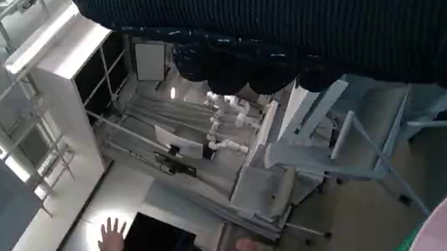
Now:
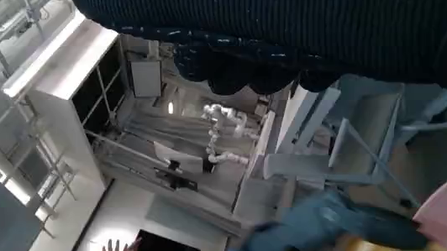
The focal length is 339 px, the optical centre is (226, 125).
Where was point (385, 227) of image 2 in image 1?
moved
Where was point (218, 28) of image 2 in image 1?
on the gripper
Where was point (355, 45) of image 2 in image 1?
on the gripper
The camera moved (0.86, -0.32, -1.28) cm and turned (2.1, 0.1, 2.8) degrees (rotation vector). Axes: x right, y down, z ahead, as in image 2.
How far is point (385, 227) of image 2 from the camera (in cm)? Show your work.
Same point in image 1: it moved, so can't triangulate
Depth by eye ≈ 15.8 cm
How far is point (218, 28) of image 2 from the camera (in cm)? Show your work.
Same point in image 1: it moves with the camera, so can't triangulate
Depth by eye ≈ 8.1 cm
